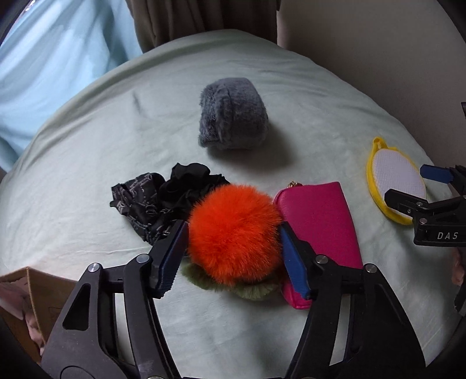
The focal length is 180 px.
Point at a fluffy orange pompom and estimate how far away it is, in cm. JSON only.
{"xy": [233, 232], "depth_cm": 9.5}
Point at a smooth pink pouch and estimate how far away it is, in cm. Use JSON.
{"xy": [316, 211], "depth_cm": 11.9}
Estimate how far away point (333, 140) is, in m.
0.200
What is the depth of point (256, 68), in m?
0.310
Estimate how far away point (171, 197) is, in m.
0.155
